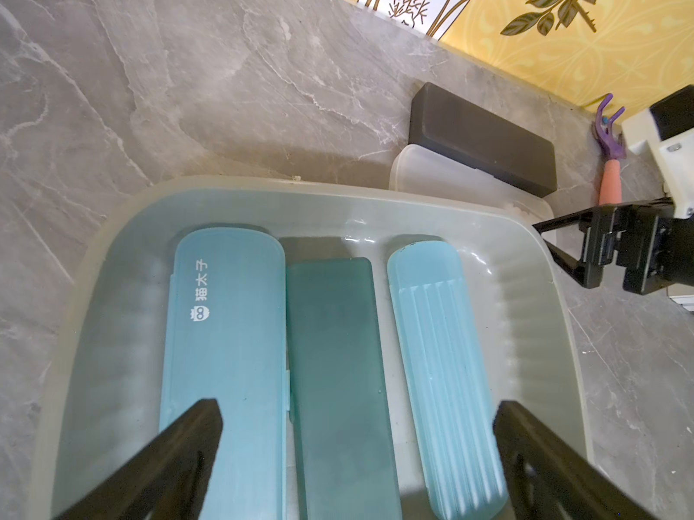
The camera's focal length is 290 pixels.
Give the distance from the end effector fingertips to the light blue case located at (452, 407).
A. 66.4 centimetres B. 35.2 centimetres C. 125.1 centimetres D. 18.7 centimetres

D.

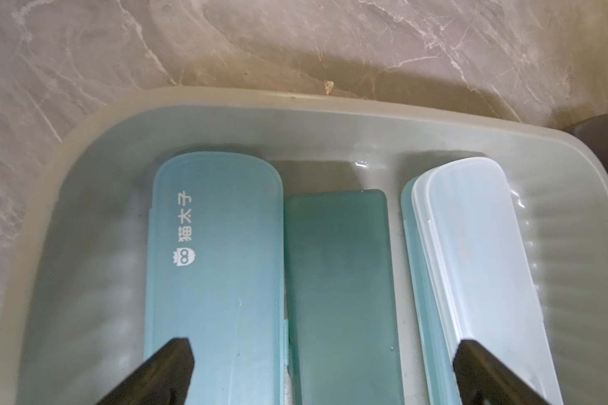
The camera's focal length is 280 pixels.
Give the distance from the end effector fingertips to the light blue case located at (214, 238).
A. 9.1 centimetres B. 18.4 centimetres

A.

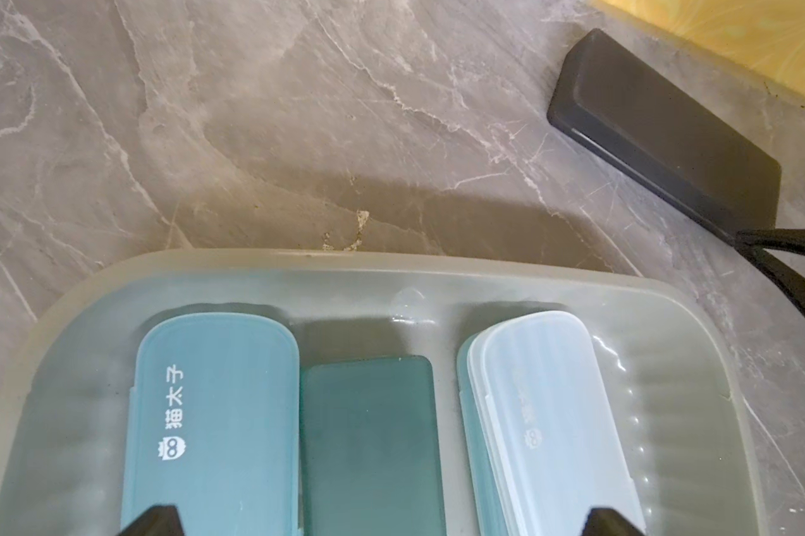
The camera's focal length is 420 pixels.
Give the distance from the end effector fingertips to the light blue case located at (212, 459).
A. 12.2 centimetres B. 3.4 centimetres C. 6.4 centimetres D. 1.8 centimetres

A.

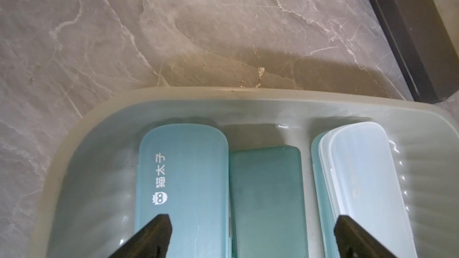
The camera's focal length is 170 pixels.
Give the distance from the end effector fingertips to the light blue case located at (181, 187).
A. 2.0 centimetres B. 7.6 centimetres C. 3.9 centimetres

B.

